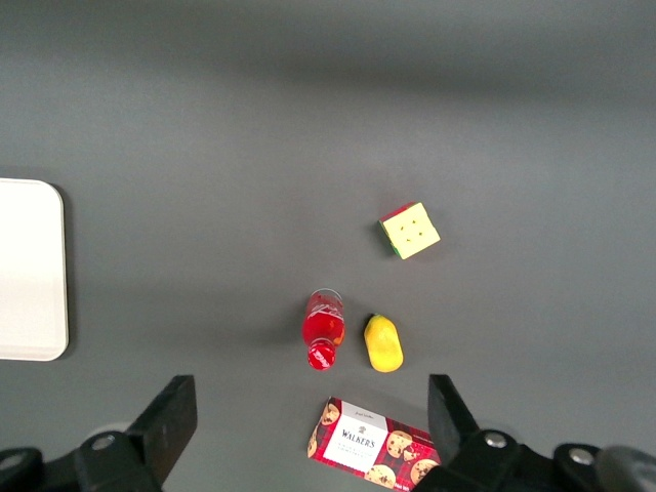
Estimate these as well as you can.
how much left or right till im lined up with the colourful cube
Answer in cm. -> To be in line with the colourful cube, the fingertips should slide 10.7 centimeters to the right.
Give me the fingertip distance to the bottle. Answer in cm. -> Right now, the bottle is 29.9 centimeters from the gripper tips.
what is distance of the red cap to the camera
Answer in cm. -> The distance from the camera to the red cap is 40.3 centimeters.
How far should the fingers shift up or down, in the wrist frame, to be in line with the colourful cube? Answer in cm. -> The gripper's vertical error to the colourful cube, expressed in its own frame, is 3.0 centimeters up.
